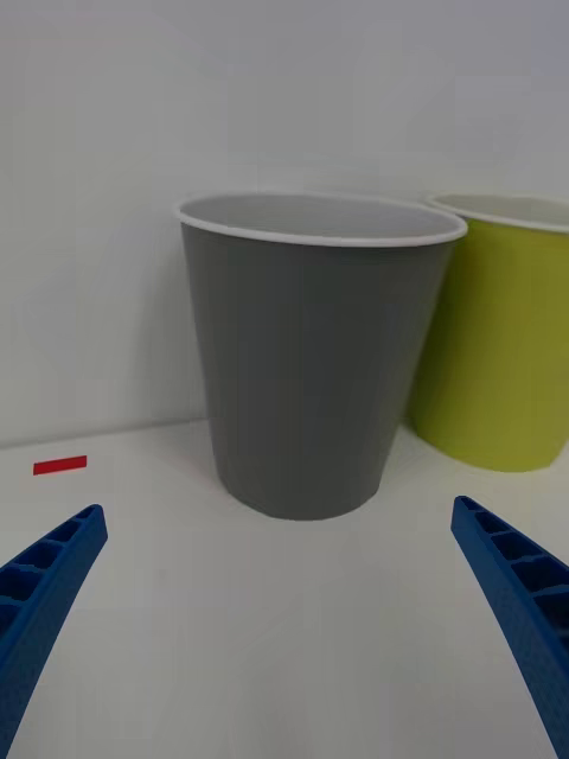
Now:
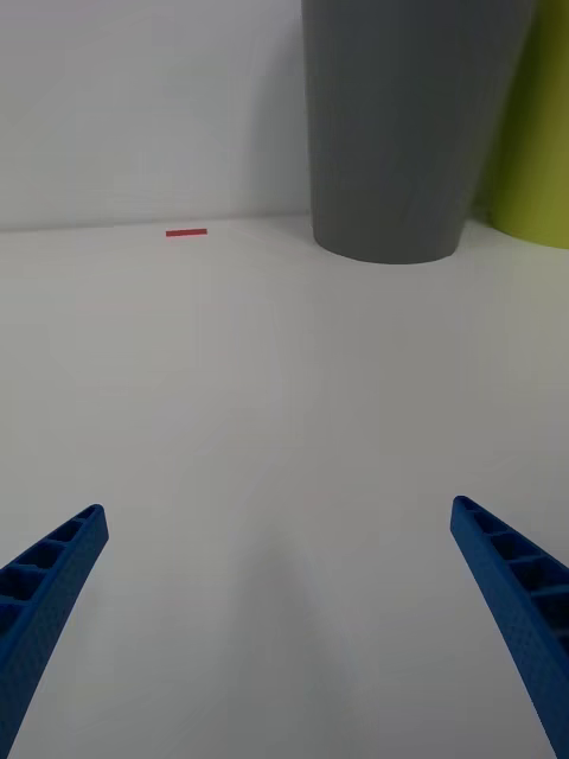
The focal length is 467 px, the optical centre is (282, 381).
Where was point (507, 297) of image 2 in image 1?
[444, 587]
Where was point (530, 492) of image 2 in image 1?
out of view
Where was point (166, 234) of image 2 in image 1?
[34, 469]
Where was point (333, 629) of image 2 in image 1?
out of view
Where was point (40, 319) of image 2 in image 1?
out of view
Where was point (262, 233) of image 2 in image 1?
[155, 459]
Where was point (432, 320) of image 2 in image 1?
[358, 657]
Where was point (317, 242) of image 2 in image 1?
[221, 481]
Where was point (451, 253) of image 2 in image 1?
[375, 491]
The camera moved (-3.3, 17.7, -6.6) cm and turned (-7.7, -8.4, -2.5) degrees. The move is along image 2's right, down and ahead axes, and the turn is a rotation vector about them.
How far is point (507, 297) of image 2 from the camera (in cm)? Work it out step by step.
Same point in image 1: (444, 587)
Lens distortion: small
With the camera's turn undone = (444, 587) rotated by (7.7, 8.4, 2.5) degrees = (507, 534)
Shift in y = 534 - 297 = 237 px
Pixels from centre = 534 - 381 = 153 px
Depth = (focal length * move down - pixels from centre * move ahead) / shift = (467 * 17.7 - 153 * (-6.6)) / 237 = (8265.9 - (-1009.8)) / 237 = 9275.7 / 237 = 39.1 cm
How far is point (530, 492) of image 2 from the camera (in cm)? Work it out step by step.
Same point in image 1: out of view, so can't triangulate
Depth ≈ 21.2 cm
